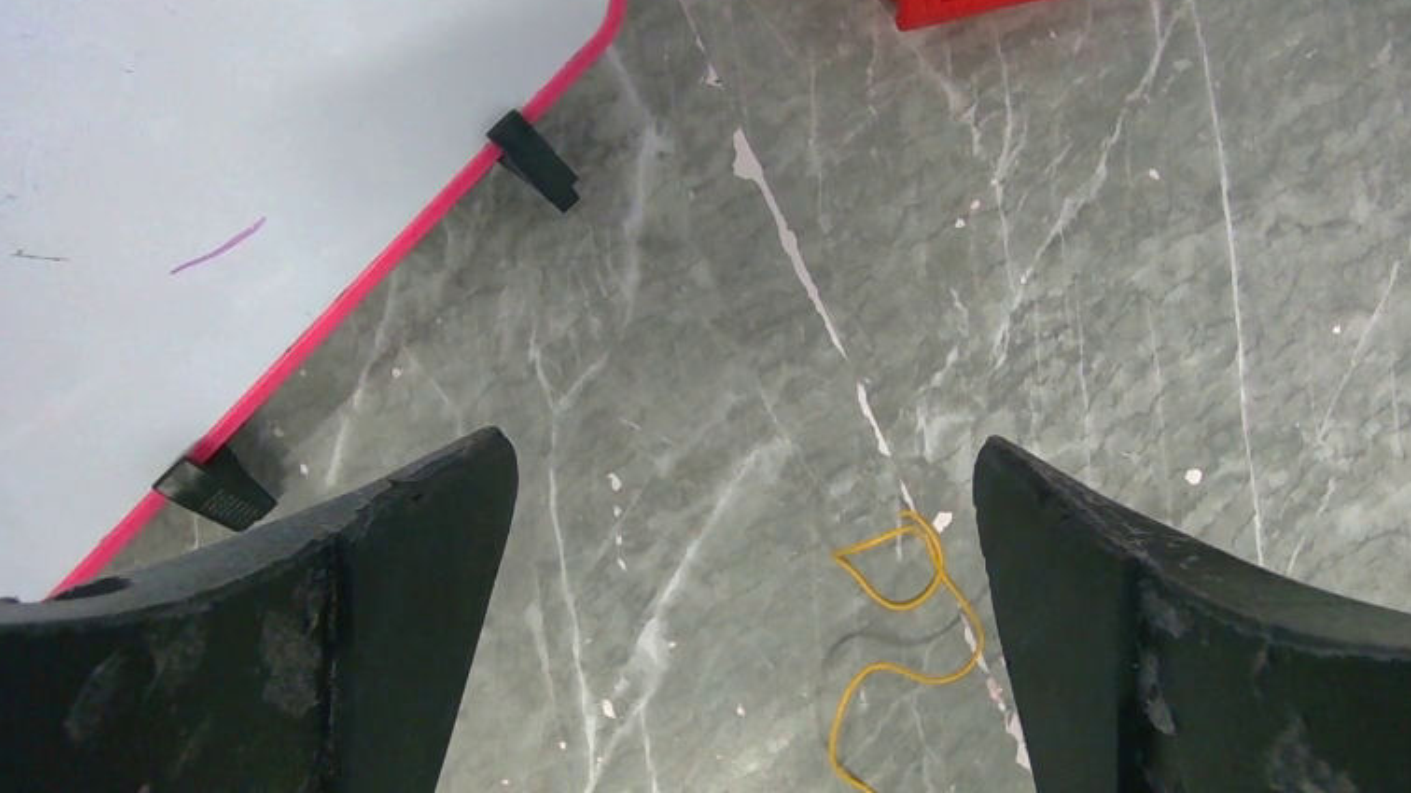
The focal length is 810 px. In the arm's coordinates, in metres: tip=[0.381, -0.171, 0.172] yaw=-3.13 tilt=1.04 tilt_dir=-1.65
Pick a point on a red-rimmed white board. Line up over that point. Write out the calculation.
Red-rimmed white board: pixel (262, 56)
Spot straight below the gripper: (696, 457)
Offset right in the picture ≈ -0.130 m
Offset up in the picture ≈ 0.111 m
Picture right, in the arm's axes = (cos(yaw), sin(yaw)) = (cos(-3.13), sin(-3.13)) = (-1.000, -0.012)
Picture up, in the arm's axes = (-sin(yaw), cos(yaw)) = (0.012, -1.000)
Move = offset right · picture right + offset up · picture up = -0.130 · (-1.000, -0.012) + 0.111 · (0.012, -1.000) = (0.131, -0.109) m
Goal = tip + move = (0.381, -0.171) + (0.131, -0.109) = (0.512, -0.280) m
Length of the move = √(0.131² + (-0.109)²) = 0.170 m
Lined up before the move (within 0.02 m)? 0.170 ≥ 0.02, so no
